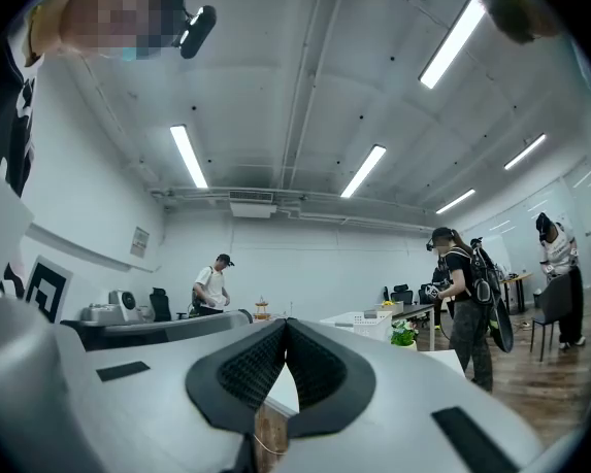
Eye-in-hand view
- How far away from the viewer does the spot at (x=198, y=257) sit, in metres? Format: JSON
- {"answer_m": 2.997}
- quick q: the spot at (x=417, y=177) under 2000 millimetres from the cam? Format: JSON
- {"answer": false}
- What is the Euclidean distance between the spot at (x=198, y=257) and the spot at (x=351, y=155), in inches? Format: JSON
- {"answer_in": 149.6}
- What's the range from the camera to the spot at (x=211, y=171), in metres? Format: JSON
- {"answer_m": 2.726}
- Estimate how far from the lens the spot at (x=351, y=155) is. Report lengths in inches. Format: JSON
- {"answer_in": 111.0}
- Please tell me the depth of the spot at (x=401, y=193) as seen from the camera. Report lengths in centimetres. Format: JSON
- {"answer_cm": 396.8}
